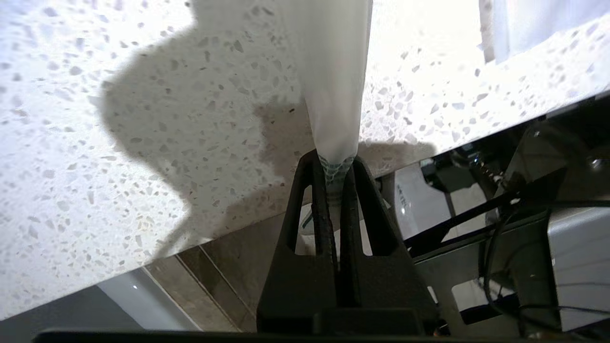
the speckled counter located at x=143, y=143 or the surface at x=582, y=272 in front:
The speckled counter located at x=143, y=143
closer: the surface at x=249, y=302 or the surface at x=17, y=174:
The surface at x=17, y=174
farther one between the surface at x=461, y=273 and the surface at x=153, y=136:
The surface at x=461, y=273
